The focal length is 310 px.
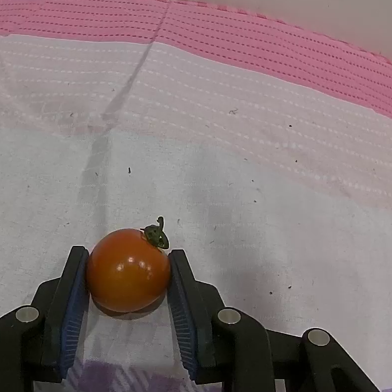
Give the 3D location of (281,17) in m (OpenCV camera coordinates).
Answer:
(0.129, -0.234, 0.354)

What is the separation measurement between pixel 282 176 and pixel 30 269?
145 mm

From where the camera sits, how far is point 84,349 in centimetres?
10.0

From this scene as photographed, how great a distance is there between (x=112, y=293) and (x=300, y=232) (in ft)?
0.341

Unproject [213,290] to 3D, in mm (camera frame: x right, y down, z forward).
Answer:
(7, 31, 99)

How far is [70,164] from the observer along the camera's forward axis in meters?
0.151

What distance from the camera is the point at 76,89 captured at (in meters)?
0.190

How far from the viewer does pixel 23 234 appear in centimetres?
12.3

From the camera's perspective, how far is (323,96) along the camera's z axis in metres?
0.259

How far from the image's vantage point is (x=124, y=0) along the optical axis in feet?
1.028

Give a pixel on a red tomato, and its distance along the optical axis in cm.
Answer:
(128,276), 10.0 cm

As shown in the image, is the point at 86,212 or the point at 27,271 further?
the point at 86,212

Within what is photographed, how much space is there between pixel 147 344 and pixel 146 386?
0.057 feet

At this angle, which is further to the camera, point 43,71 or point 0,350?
point 43,71

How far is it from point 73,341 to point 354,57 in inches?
16.59

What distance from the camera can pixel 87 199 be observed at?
14.1 cm

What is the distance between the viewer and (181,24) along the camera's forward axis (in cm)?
28.9

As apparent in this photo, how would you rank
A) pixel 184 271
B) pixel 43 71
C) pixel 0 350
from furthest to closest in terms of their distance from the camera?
pixel 43 71
pixel 184 271
pixel 0 350
